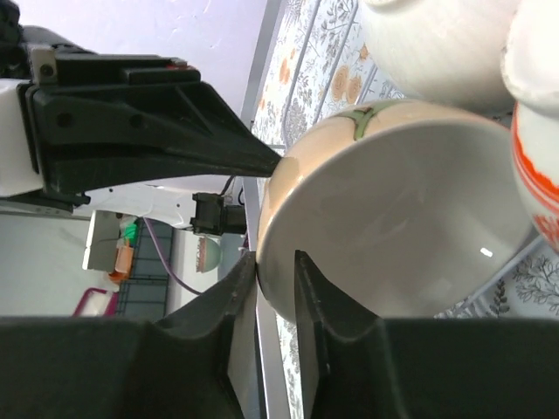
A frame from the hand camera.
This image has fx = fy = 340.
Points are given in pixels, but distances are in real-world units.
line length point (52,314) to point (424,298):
284.6 centimeters
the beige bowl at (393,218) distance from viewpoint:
18.3 centimeters
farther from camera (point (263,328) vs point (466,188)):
point (263,328)
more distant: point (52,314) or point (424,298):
point (52,314)
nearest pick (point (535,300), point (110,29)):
point (535,300)
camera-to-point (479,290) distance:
18.6 centimeters
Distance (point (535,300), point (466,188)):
6.3 centimeters
